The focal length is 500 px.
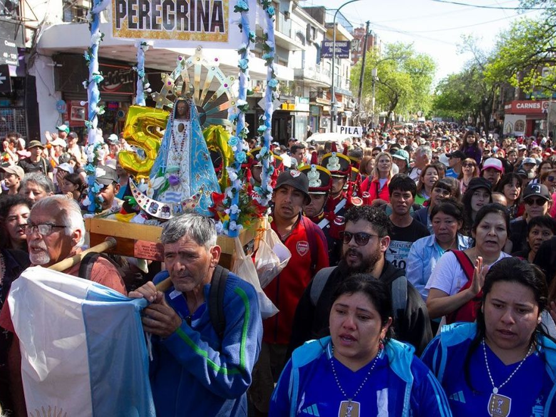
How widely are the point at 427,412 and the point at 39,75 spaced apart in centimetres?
1438

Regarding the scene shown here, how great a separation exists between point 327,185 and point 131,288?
254cm

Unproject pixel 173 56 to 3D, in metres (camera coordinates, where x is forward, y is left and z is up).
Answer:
(13.83, 2.89, 4.21)

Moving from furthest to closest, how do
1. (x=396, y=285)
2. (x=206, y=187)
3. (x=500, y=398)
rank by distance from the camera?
(x=206, y=187), (x=396, y=285), (x=500, y=398)

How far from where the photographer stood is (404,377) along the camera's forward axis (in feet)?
6.85

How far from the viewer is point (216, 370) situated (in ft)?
7.11

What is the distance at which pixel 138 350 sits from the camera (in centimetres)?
207

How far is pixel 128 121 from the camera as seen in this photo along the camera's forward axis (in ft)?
12.5

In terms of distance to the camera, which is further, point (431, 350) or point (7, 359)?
point (7, 359)

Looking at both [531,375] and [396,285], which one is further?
[396,285]

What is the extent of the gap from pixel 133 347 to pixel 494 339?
158cm

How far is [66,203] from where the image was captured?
8.81 ft

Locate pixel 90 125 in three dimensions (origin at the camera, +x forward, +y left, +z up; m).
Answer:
(3.79, 1.41, 0.63)

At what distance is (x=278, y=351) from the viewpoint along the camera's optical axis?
3.79 meters

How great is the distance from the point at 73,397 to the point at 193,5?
2587mm

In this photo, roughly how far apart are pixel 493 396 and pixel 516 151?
12.9 meters

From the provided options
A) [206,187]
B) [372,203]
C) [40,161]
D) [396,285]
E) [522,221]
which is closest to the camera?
[396,285]

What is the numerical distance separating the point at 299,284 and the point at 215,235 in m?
1.53

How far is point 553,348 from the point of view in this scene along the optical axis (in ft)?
7.26

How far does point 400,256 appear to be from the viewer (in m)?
4.28

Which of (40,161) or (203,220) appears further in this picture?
(40,161)

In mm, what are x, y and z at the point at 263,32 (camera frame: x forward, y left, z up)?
(3566, 100, 1256)

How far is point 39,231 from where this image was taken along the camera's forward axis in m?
2.58
